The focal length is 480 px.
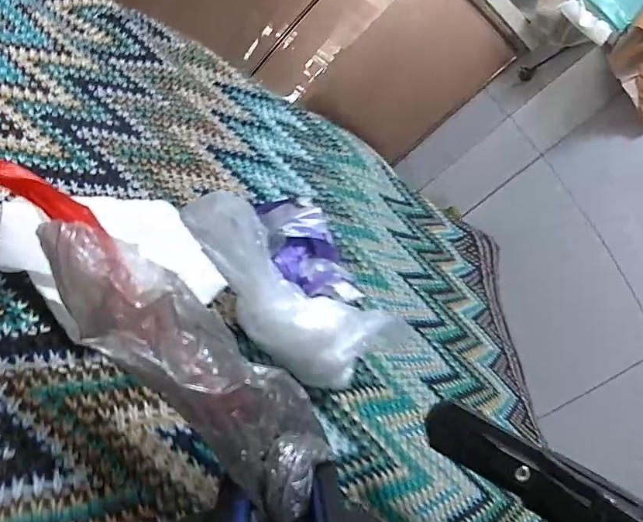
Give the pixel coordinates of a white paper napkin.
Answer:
(148, 236)

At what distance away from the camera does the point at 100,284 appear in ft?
0.280

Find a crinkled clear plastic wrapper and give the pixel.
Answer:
(179, 356)

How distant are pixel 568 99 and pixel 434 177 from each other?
39.0 centimetres

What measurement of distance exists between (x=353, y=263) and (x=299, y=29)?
36.86 inches

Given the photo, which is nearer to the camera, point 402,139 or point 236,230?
point 236,230

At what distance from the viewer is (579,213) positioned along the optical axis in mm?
894

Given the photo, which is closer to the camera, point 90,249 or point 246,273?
point 90,249

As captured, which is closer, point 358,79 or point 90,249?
point 90,249

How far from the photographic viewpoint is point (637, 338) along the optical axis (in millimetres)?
660

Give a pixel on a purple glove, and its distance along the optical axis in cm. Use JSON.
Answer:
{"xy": [303, 252], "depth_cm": 20.7}

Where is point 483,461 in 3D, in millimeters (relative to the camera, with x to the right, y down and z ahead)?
(56, 64, 142)

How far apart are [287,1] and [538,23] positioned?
1.908 feet

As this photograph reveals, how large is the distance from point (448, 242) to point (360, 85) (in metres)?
0.819

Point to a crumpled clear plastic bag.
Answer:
[287,310]

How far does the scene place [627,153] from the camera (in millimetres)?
848

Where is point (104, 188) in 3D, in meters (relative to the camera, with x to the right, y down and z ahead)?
(-0.090, -0.034, 0.186)

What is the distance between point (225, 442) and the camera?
92 millimetres

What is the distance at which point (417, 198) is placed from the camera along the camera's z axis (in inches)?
17.49

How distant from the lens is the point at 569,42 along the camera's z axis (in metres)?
0.908

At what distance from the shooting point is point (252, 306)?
179 mm
